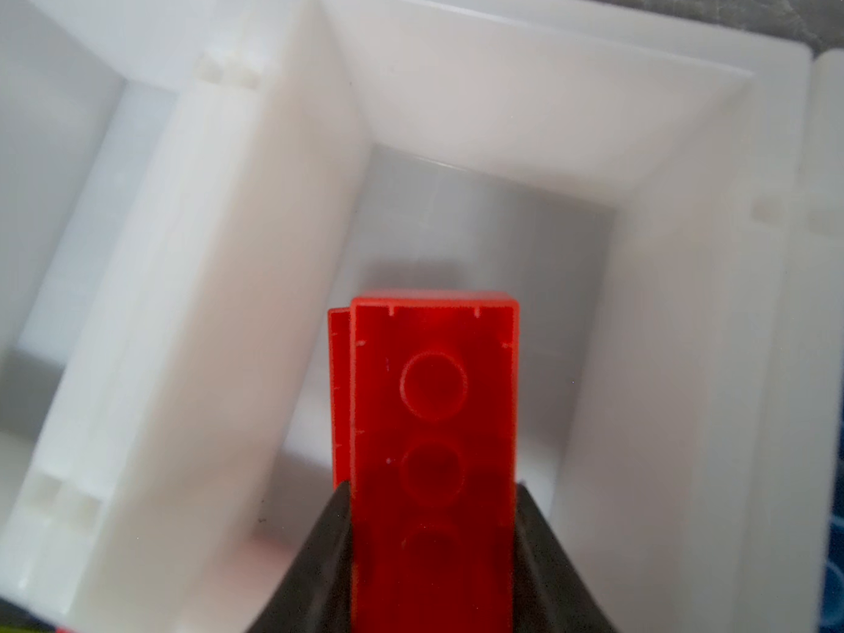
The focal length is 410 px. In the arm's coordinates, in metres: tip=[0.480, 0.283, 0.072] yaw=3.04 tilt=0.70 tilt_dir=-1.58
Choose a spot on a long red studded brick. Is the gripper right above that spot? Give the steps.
Long red studded brick: at (433, 393)
Where the gripper would land: (430, 501)
Error right in the image: about 0.003 m
Error up in the image: about 0.023 m
Image right, in the arm's axes = (cos(yaw), sin(yaw)) = (cos(3.04), sin(3.04)) = (-0.995, 0.101)
Image up, in the arm's axes = (-sin(yaw), cos(yaw)) = (-0.101, -0.995)
Move = error right * image right + error up * image up = 0.003 * (-0.995, 0.101) + 0.023 * (-0.101, -0.995) = (-0.005, -0.023) m
Target = tip + move = (0.480, 0.283) + (-0.005, -0.023) = (0.475, 0.260) m
Distance to move = sqrt((-0.005)^2 + (-0.023)^2) = 0.024 m
Lined up (within 0.02 m)? 0.024 >= 0.02, so no
